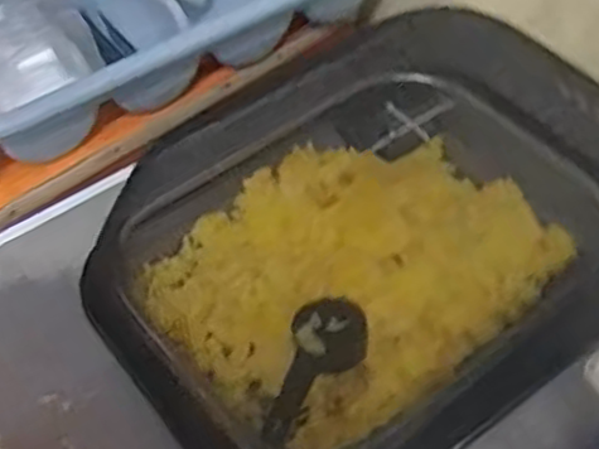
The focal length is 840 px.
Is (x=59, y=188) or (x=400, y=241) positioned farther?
(x=59, y=188)

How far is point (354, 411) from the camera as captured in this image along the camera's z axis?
0.589m

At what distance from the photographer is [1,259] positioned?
69.0cm

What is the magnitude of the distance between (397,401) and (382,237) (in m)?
0.163

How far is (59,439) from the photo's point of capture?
605mm

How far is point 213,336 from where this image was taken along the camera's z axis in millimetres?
636

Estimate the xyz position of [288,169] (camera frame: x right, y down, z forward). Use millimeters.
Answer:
(-10, -46, 707)

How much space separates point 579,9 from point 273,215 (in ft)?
1.195

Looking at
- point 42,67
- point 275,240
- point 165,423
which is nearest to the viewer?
point 165,423

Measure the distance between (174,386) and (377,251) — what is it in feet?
0.661

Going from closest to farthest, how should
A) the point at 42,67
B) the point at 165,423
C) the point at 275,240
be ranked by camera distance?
the point at 165,423, the point at 275,240, the point at 42,67

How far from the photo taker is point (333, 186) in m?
0.711

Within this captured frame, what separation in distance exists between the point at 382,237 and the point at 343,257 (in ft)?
0.122

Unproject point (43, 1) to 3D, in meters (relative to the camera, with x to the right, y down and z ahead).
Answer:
(-0.254, -0.221, 0.830)

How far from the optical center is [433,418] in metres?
0.601

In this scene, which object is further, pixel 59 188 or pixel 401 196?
pixel 59 188

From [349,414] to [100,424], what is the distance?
186 mm

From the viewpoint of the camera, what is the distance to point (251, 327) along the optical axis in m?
0.655

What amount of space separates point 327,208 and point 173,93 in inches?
9.14

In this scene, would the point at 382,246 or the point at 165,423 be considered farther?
the point at 382,246

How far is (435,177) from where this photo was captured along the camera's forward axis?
0.724 meters

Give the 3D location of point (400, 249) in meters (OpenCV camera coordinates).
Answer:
(0.082, 0.020, 0.696)

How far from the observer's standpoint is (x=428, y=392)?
0.603m
